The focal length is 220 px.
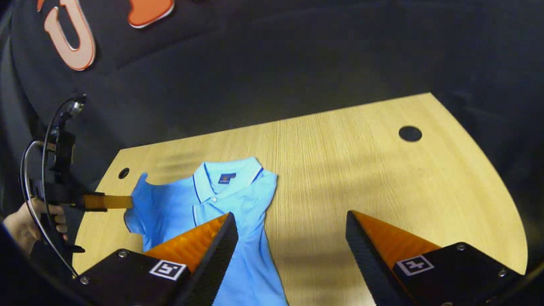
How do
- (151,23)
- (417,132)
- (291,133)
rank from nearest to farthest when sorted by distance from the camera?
(151,23) → (417,132) → (291,133)

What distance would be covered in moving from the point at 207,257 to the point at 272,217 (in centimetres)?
28.0

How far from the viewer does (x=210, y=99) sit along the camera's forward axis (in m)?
0.492

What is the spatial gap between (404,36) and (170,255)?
496 mm

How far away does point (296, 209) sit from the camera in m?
0.363

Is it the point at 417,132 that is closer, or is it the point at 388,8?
the point at 388,8

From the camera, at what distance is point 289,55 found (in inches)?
14.79

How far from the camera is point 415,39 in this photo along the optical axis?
0.998ft

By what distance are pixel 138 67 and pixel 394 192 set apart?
2.004 feet

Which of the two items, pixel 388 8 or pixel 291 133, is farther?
pixel 291 133

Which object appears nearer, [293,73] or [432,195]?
[432,195]

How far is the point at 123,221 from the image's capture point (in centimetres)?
43.9

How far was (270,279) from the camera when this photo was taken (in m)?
0.272

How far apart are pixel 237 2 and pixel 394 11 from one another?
0.948 feet

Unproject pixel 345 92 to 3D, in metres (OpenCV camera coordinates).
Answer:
(0.172, -0.160, 0.462)

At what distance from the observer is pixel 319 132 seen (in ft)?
1.606

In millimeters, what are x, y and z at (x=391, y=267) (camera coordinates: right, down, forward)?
(52, 62, 74)

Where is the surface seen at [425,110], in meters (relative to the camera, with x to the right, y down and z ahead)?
(0.379, -0.107, 0.417)

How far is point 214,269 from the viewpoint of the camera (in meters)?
0.097

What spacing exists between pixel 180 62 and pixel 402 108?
0.536m

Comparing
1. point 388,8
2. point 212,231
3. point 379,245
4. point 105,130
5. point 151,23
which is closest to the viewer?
point 379,245

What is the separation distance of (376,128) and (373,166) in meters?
0.123

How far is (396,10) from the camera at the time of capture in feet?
0.840
